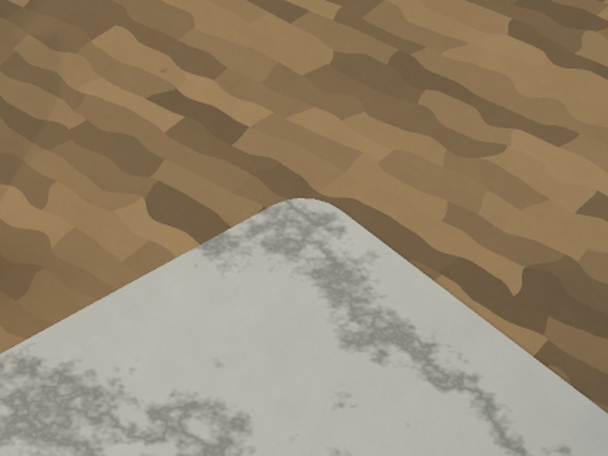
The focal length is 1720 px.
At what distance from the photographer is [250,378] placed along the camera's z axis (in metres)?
0.50

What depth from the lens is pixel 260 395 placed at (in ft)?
1.62

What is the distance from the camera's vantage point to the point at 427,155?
58.0 cm

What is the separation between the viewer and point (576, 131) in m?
0.59

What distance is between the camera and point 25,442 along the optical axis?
0.48 metres
